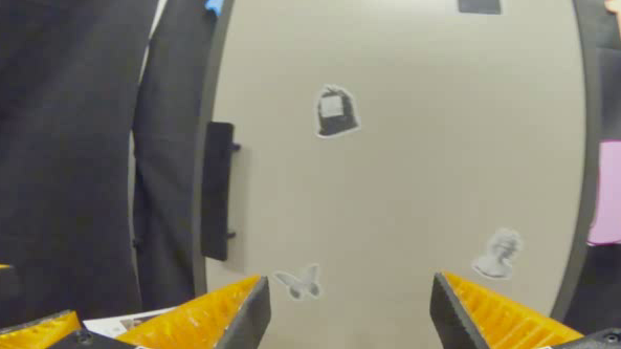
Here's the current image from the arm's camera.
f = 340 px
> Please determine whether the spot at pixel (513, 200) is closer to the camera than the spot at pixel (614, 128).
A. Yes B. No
A. Yes
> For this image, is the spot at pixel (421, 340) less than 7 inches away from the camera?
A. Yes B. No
B. No
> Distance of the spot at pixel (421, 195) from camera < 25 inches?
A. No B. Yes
B. Yes
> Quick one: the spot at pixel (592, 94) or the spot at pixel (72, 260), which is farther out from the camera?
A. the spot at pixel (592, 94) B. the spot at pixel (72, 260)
B. the spot at pixel (72, 260)
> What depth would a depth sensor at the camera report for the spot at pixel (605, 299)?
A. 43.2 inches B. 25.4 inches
B. 25.4 inches
